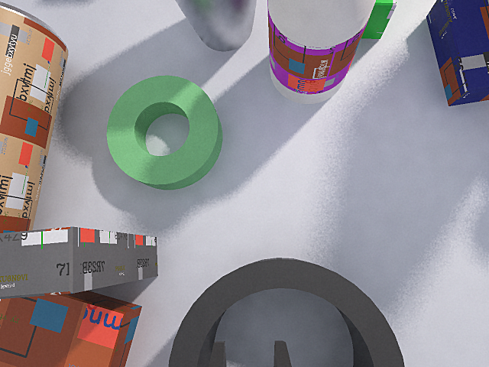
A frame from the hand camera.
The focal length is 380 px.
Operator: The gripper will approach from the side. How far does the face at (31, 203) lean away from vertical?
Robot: ~12 degrees
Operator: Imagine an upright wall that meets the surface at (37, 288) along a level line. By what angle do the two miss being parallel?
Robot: ~90 degrees
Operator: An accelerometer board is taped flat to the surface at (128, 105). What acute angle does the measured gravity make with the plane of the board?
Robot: ~90 degrees
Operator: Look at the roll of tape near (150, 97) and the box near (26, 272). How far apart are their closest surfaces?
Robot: ~28 mm
